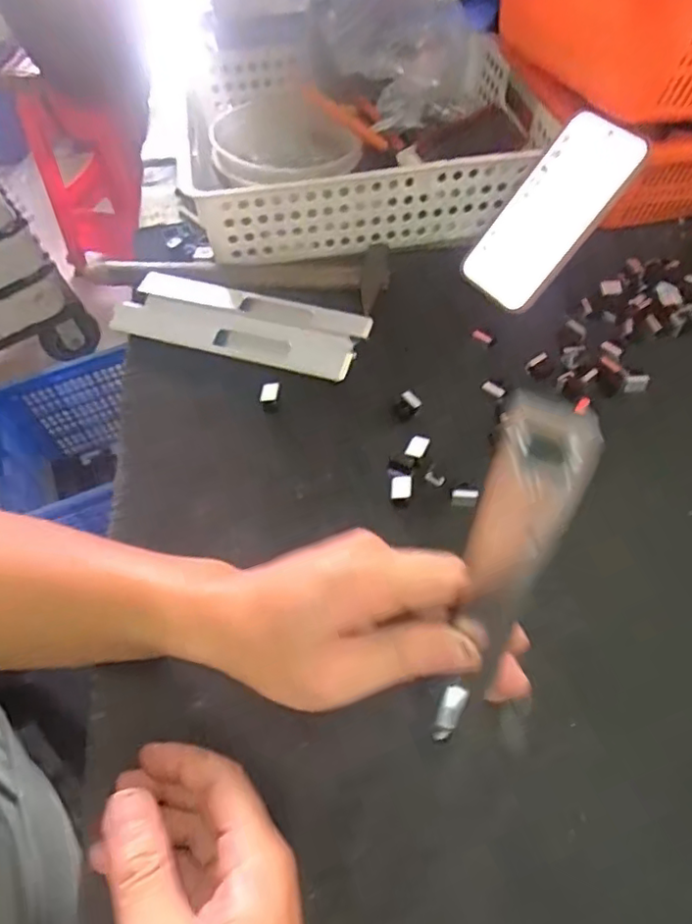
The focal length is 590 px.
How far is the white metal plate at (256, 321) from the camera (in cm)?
49.9
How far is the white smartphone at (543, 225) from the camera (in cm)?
50.0
